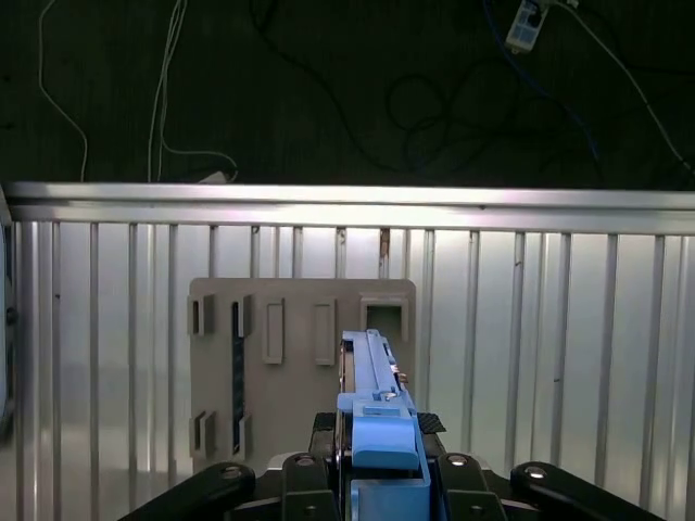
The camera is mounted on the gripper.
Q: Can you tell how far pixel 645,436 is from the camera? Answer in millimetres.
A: 379
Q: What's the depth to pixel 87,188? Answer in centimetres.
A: 40.8
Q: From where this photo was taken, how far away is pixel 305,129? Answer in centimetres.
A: 122.5
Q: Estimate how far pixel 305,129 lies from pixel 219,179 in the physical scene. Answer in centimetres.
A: 28.8
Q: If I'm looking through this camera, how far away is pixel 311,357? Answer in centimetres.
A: 38.9
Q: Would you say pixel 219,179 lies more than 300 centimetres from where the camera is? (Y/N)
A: N.
